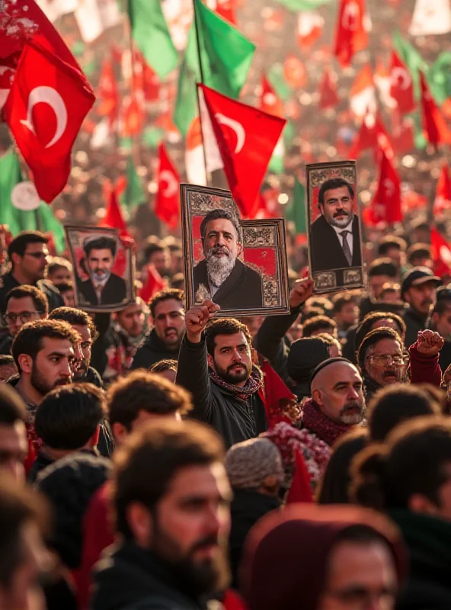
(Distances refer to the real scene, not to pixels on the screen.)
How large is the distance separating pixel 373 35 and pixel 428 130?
41190 mm

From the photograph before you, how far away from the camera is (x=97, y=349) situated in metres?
8.88

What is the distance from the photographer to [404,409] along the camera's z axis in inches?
171

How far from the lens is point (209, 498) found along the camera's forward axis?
318 centimetres

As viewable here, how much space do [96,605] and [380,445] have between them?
1.28 meters

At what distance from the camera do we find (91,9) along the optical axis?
18516 mm

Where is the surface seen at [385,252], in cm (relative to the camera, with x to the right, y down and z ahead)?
(189, -62, 1404)

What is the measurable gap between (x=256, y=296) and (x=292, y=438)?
1.90 metres

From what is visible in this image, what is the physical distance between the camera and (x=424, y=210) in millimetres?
25844

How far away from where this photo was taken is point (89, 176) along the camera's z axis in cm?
2786

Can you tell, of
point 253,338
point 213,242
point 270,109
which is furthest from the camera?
point 270,109

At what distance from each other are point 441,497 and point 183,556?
2.74 feet

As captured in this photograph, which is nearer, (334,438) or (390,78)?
(334,438)

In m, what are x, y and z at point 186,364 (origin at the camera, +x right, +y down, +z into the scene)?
(-0.20, 0.31, 6.12)

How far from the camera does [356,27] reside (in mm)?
20734

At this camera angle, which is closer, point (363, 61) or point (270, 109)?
point (270, 109)

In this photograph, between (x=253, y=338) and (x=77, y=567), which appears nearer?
(x=77, y=567)

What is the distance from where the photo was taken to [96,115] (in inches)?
1592

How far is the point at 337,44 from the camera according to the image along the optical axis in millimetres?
20953

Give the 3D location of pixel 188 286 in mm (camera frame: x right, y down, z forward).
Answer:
(-206, -104, 6613)

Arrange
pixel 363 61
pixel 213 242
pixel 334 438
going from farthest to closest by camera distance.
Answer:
pixel 363 61
pixel 213 242
pixel 334 438

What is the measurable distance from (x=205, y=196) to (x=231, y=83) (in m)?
4.46

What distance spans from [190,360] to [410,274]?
497cm
